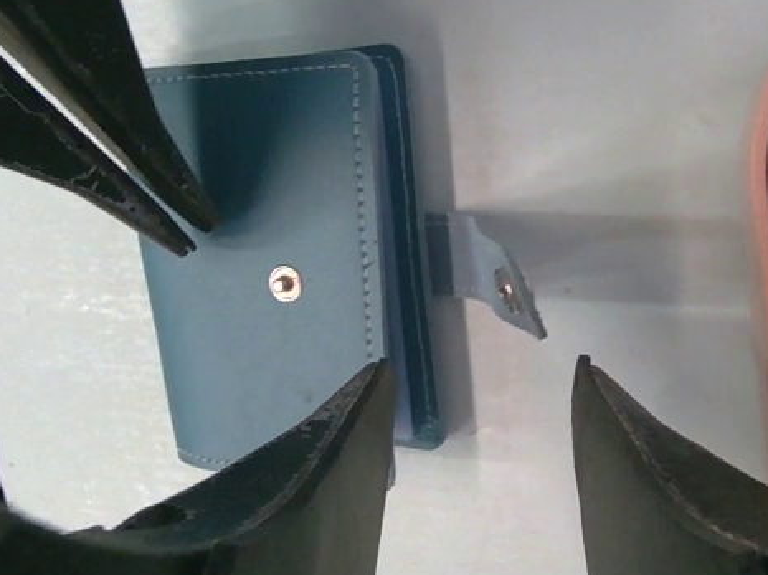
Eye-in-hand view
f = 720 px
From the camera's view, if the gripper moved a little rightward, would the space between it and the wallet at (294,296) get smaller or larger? larger
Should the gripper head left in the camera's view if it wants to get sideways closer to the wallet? yes
